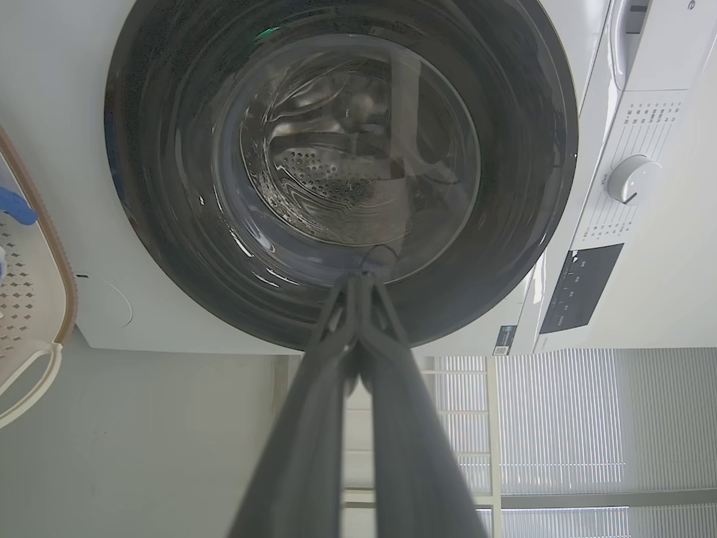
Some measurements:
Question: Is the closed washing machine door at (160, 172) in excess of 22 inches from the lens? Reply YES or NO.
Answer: NO

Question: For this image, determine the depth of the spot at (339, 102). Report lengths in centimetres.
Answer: 41.7 centimetres

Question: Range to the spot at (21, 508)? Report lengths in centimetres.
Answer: 53.1 centimetres

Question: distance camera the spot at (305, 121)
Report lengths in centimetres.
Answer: 43.2 centimetres

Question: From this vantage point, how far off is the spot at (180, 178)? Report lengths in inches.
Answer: 16.0 inches

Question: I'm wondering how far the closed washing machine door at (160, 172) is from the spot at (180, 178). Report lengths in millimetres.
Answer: 19 millimetres

